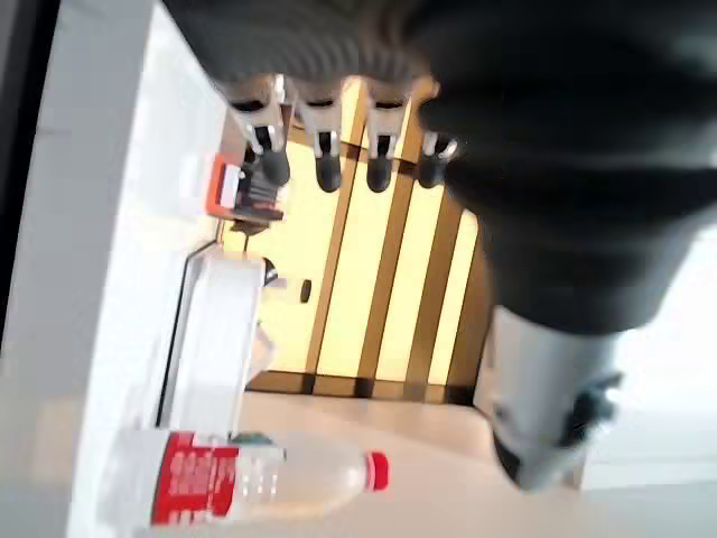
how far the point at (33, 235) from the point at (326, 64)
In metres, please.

0.111 m

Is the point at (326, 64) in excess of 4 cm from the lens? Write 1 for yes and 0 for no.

1

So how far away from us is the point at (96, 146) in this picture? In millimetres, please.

115 mm

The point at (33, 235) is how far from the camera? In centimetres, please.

11.2 cm

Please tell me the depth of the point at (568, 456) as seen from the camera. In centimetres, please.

7.6 cm

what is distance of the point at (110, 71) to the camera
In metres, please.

0.113 m

